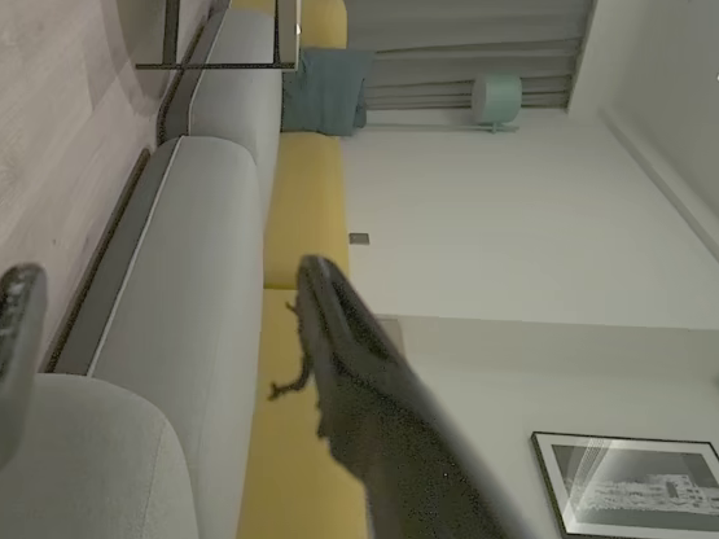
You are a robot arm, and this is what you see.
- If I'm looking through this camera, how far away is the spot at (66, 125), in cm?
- Looks like 114.2 centimeters.
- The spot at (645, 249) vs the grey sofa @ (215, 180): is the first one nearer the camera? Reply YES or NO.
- NO
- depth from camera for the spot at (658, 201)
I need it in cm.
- Looks like 398.4 centimeters.
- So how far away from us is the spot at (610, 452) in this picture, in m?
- 3.000 meters or so.
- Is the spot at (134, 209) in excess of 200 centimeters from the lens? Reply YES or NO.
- NO
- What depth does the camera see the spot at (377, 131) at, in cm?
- Somewhere near 431.0 centimeters.
